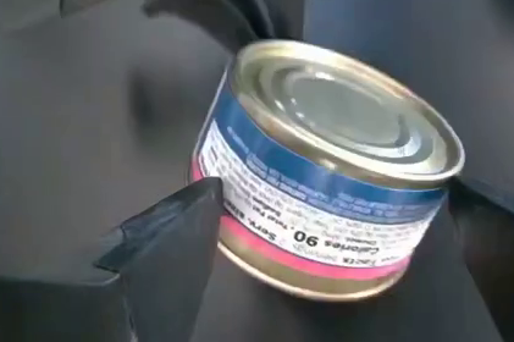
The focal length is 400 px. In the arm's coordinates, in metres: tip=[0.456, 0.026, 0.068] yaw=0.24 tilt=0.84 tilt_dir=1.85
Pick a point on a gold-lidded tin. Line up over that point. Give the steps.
Gold-lidded tin: at (332, 152)
Going straight down, the gripper lands at: (341, 190)
Offset right in the picture: about -0.002 m
Offset up in the picture: about 0.004 m
Picture right, in the arm's axes = (cos(yaw), sin(yaw)) = (cos(0.24), sin(0.24)) = (0.971, 0.238)
Picture up, in the arm's axes = (-sin(yaw), cos(yaw)) = (-0.238, 0.971)
Move = offset right * picture right + offset up * picture up = -0.002 * (0.971, 0.238) + 0.004 * (-0.238, 0.971) = (-0.003, 0.003) m
Target = tip + move = (0.456, 0.026) + (-0.003, 0.003) = (0.453, 0.029) m
Length of the move = sqrt((-0.003)^2 + 0.003^2) = 0.004 m
Lined up to begin with (within 0.02 m)? 0.004 < 0.02, so yes
